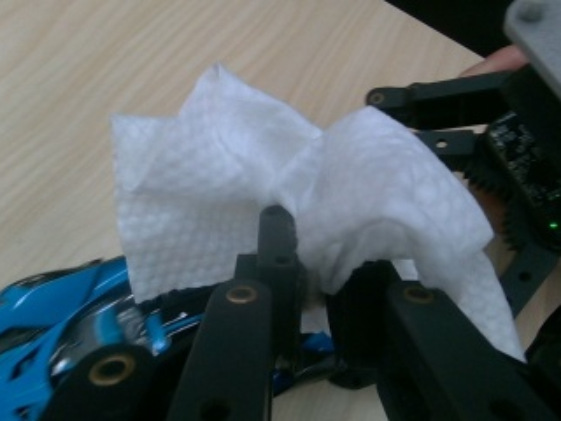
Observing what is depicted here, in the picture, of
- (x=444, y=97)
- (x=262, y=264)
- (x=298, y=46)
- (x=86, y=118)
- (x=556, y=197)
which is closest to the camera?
(x=262, y=264)

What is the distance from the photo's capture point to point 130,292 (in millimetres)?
126

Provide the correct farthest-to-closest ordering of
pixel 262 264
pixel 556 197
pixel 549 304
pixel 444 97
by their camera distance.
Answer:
pixel 549 304
pixel 444 97
pixel 556 197
pixel 262 264

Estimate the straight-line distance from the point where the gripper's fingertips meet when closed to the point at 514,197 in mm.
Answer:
79

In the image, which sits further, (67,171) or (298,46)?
(298,46)

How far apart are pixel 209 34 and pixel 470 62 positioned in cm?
20.6

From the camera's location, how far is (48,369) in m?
0.11

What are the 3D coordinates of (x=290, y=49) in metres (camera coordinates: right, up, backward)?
(0.006, 0.104, -0.246)

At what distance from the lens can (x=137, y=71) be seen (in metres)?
0.20

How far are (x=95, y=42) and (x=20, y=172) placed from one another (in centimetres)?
8.8

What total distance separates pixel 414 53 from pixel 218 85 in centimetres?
22.1

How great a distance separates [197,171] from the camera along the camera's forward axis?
0.10 meters

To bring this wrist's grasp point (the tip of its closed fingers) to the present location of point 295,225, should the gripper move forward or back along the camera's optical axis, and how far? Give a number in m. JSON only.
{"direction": "back", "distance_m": 0.024}

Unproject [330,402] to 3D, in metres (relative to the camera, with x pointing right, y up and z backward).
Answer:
(0.020, -0.076, -0.151)

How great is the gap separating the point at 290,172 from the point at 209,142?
23mm

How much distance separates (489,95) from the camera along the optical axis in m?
0.15

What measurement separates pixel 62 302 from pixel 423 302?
4.31 inches

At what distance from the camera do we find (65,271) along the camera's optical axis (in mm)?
123

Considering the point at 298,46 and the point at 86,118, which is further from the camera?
the point at 298,46

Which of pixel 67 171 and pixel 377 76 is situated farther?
pixel 377 76

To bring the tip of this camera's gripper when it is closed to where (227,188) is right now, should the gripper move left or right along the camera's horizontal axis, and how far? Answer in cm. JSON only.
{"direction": "left", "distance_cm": 2.1}

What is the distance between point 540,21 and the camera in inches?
3.49

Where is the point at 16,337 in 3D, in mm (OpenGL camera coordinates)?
(-81, -39, -114)

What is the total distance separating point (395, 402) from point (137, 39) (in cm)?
22.1

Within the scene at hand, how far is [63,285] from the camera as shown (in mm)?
120

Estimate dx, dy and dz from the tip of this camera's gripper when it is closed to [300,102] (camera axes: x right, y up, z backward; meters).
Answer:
(0.005, 0.071, -0.112)

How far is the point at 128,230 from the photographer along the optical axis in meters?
0.10
